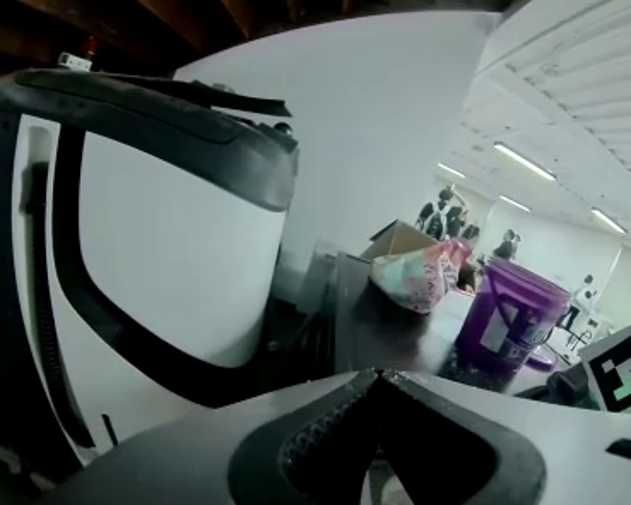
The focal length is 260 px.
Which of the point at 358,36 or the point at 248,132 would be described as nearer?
the point at 248,132

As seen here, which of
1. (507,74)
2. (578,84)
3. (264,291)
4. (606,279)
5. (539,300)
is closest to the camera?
(539,300)

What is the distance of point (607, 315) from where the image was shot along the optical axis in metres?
2.960

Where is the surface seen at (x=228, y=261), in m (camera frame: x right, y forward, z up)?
(-0.123, 0.369, -0.012)

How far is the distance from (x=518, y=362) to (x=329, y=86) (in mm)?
1554

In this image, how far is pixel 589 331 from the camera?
3173mm

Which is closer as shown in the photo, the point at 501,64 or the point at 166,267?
the point at 166,267

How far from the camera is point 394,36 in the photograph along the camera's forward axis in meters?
1.209

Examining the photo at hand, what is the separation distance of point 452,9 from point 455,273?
1.699 metres

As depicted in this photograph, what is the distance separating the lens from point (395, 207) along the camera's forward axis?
157.9 cm

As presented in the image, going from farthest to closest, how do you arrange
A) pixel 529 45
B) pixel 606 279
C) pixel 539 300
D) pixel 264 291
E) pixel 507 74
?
pixel 606 279
pixel 507 74
pixel 529 45
pixel 264 291
pixel 539 300

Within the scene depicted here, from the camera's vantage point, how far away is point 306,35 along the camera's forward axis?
1.246 meters

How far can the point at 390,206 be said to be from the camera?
1.573 meters

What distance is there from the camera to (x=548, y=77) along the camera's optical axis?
4.621ft

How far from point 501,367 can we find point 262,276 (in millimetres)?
436

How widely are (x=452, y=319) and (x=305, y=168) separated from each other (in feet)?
4.062

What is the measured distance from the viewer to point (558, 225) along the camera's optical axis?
392.7 cm

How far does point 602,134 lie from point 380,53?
2.625 m

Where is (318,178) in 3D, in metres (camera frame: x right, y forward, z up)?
(0.012, 1.519, 0.437)

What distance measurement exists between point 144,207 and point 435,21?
6.064 ft

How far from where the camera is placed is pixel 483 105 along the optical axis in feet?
8.079

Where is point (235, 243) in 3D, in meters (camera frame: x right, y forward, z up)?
(-0.111, 0.363, 0.011)

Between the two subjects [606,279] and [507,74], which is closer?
[507,74]
